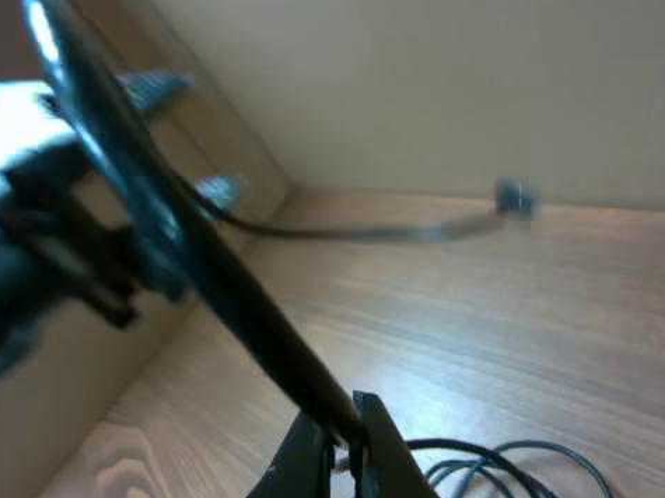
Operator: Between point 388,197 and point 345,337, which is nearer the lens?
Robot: point 345,337
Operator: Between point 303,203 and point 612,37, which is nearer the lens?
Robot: point 612,37
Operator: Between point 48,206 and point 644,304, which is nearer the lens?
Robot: point 48,206
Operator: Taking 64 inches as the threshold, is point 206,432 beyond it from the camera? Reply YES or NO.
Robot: NO
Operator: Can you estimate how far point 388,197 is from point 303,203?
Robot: roughly 8.7 inches
